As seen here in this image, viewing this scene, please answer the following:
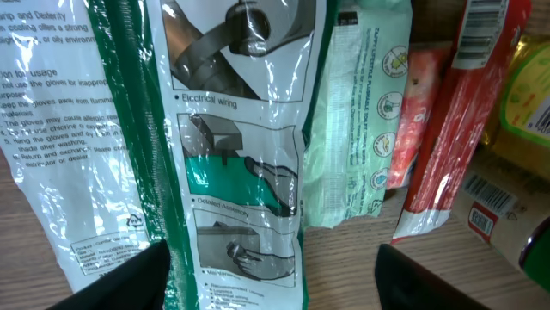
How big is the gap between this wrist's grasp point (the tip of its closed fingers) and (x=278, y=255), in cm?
3.9

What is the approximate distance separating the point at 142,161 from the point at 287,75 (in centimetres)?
7.4

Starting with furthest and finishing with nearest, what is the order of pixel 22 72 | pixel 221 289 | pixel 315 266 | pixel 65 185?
pixel 315 266
pixel 221 289
pixel 65 185
pixel 22 72

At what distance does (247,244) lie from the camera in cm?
13.1

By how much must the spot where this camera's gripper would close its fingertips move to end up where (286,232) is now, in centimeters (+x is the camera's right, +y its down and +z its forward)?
(0.7, 0.0, 2.9)

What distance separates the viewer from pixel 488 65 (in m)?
0.117

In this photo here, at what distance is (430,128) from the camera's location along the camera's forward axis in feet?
0.454

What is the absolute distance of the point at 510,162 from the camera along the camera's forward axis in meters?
0.155

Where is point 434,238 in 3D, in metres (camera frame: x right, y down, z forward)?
(0.136, 0.071, 0.232)

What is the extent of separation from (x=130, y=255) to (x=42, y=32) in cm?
10.5

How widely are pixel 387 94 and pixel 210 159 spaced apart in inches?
3.33

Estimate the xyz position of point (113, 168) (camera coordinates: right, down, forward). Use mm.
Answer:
(-71, 6, 123)

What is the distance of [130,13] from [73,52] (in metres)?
0.027

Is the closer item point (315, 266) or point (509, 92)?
point (509, 92)

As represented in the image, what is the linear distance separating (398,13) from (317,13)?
52 mm

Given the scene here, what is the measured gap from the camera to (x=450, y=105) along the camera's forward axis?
0.423ft

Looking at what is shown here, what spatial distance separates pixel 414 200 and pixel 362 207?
30 mm

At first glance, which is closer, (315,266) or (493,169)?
(493,169)

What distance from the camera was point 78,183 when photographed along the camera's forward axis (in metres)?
0.123

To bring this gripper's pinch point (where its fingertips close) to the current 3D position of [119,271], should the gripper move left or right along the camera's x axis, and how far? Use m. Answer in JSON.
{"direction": "left", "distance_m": 0.039}

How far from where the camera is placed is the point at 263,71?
3.70 inches

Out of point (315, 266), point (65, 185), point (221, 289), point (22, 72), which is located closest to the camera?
point (22, 72)

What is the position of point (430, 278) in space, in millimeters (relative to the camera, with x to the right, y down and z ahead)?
(39, 31, 68)

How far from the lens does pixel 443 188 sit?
156 mm

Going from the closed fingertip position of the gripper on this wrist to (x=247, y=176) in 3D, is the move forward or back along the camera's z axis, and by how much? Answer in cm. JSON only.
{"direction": "forward", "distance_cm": 1.9}

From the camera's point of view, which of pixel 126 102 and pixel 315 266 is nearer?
pixel 126 102

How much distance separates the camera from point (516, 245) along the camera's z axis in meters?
0.152
